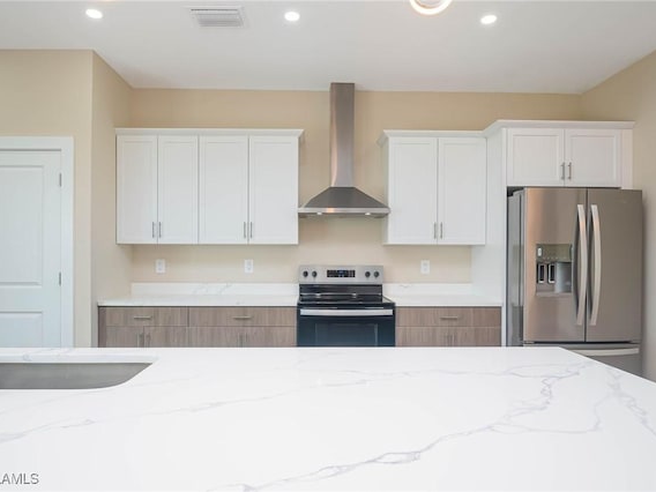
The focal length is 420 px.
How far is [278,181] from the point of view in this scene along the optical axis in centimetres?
333

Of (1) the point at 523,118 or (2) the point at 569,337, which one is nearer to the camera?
(2) the point at 569,337

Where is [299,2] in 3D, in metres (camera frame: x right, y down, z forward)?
(-0.15, -1.33, 2.31)

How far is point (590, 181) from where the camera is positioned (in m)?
3.06

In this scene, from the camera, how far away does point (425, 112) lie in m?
3.64

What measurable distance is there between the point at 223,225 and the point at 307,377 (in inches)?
90.4

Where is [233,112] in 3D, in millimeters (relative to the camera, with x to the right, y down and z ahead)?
(-800, -1133, 3598)

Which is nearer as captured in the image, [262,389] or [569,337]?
[262,389]

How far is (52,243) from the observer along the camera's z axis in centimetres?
288

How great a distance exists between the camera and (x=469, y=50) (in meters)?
2.85

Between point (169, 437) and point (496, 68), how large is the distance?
326cm

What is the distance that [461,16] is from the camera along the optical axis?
7.98 feet

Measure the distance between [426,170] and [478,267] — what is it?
920 millimetres

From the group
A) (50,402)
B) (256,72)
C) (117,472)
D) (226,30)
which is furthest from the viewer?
(256,72)

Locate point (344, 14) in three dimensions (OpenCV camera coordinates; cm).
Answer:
(10, -133, 242)

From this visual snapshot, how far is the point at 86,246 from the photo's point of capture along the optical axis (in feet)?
9.43

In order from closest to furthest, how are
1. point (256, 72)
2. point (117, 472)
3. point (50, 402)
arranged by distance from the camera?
point (117, 472)
point (50, 402)
point (256, 72)

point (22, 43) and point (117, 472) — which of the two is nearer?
point (117, 472)

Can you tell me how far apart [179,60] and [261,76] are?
611mm

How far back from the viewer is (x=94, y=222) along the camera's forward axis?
2.92 m

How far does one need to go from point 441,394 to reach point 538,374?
38 centimetres

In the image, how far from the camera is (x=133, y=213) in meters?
3.29

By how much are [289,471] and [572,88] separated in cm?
388
